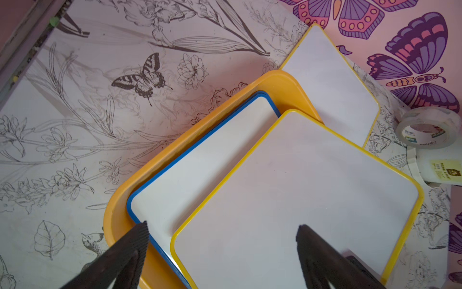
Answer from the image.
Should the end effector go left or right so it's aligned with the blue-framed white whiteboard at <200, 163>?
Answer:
left
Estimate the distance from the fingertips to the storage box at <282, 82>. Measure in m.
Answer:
0.26
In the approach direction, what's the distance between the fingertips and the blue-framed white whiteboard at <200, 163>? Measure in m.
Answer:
0.15
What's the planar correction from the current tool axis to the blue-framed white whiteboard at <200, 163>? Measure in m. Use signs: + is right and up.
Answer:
[-0.04, -0.06]
